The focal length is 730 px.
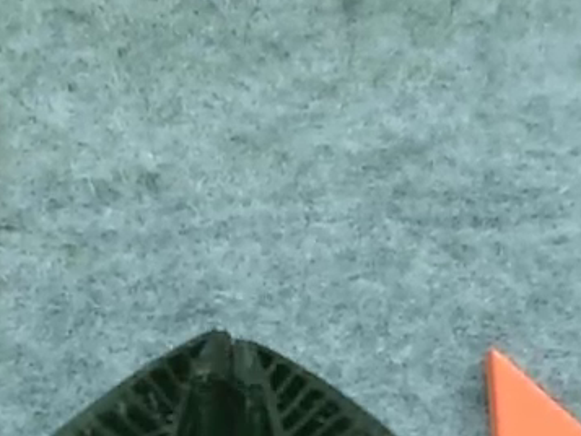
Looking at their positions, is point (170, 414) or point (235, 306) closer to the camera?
point (170, 414)

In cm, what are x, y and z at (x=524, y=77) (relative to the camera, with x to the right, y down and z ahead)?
(6.0, -3.6, 18.8)

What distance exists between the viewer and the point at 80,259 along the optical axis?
0.179 metres

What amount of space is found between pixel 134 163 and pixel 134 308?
0.120 ft

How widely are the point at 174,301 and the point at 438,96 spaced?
0.084m

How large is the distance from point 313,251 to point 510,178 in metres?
0.052

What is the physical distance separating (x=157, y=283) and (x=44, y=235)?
0.102ft

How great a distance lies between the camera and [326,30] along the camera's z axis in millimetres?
193

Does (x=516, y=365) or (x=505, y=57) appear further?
(x=505, y=57)

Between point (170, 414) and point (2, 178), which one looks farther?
point (2, 178)

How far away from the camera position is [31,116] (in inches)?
7.46

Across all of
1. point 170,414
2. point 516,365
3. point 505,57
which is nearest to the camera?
point 170,414

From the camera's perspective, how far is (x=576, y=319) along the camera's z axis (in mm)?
172

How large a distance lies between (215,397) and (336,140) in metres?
0.089

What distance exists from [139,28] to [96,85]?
0.019 metres

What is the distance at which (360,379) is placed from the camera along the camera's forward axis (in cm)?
17.0

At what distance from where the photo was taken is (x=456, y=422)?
167mm

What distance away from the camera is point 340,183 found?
18.2 cm

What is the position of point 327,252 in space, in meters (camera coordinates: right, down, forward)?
(0.009, 0.008, 0.178)

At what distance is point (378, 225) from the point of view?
0.179m

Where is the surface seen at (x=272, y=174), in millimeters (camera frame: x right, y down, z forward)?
(-4, -11, 183)

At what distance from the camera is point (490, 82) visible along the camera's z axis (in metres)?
0.188

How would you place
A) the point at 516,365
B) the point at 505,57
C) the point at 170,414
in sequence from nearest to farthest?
the point at 170,414 → the point at 516,365 → the point at 505,57
